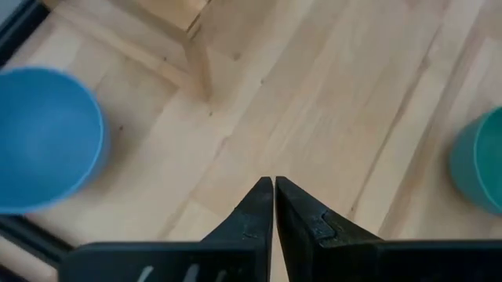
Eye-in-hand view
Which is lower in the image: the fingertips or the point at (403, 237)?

The point at (403, 237)

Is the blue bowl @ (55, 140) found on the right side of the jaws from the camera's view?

Nope

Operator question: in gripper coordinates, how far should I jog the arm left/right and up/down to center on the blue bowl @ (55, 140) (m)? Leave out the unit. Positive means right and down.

-0.26, 0.05

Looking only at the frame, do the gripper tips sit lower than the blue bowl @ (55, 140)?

Yep

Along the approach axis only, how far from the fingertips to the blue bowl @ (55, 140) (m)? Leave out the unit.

0.20

